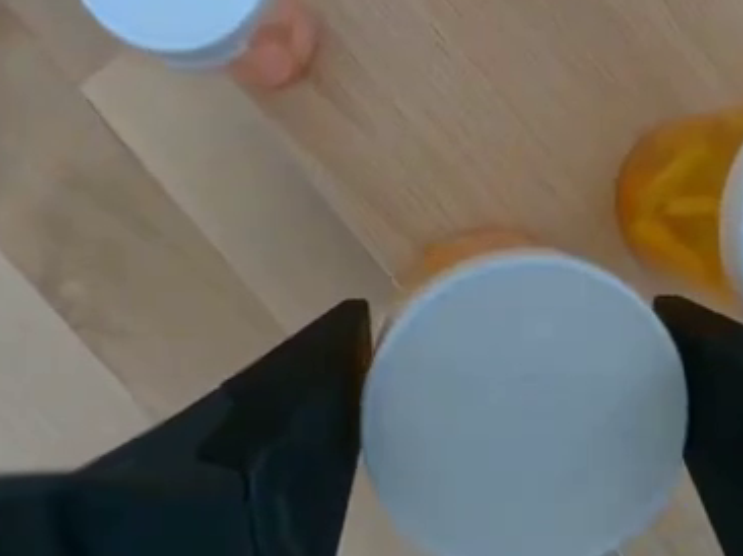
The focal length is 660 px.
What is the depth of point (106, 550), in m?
0.039
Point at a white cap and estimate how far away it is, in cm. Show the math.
Pixel: (526, 392)
Edges: (364, 414), (685, 414)
Size in pixels = 685 - 364 = 321 px
True size ~ 4.3 cm
Depth = focal length * true size / size in pixels = 660 * 4.3 / 321 = 8.8 cm
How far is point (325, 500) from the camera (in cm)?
8.0
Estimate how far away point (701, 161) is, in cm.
12.2
